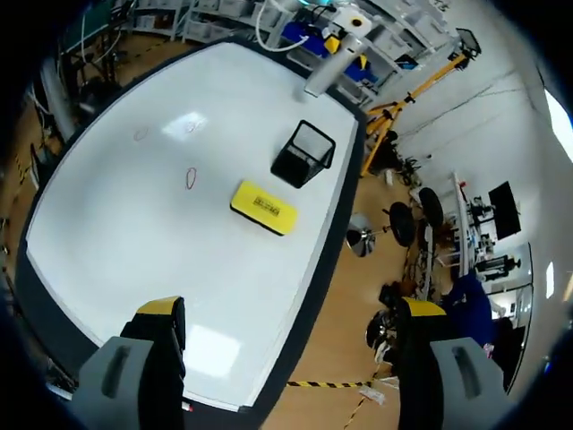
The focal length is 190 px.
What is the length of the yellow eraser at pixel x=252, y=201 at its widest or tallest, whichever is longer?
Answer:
0.110 metres
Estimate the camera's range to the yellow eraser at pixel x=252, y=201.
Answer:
0.298 metres
